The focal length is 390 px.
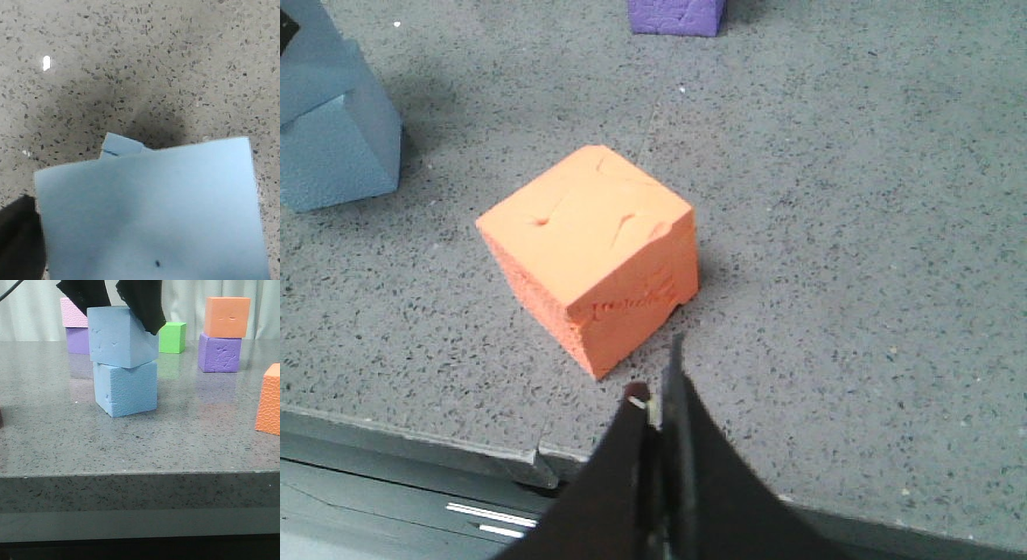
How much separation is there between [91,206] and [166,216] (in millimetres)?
20

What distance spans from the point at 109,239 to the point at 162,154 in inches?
1.05

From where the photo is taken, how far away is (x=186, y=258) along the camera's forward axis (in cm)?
10.5

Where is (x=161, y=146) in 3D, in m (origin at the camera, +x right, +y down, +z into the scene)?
(0.012, 0.004, 0.226)

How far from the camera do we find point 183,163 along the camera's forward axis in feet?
0.350

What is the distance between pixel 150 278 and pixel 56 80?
15.2 cm

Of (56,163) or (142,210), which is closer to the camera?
(142,210)

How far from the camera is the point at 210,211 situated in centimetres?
10.6

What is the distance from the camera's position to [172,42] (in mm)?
229

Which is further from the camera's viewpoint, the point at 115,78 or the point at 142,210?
the point at 115,78

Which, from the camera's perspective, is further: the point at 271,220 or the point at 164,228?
the point at 271,220

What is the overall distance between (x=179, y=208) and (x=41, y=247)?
0.038m

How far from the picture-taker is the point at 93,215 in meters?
0.107

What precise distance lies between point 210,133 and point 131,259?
131 millimetres

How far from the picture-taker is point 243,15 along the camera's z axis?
228 millimetres

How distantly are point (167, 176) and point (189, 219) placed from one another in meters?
0.013

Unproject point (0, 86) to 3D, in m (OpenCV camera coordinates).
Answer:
(-0.078, -0.030, 0.231)

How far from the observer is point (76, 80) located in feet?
0.754

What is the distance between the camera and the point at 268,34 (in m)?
0.227

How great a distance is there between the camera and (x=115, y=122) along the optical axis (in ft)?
0.747

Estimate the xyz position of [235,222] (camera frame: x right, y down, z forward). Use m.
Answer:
(0.026, 0.022, 0.105)
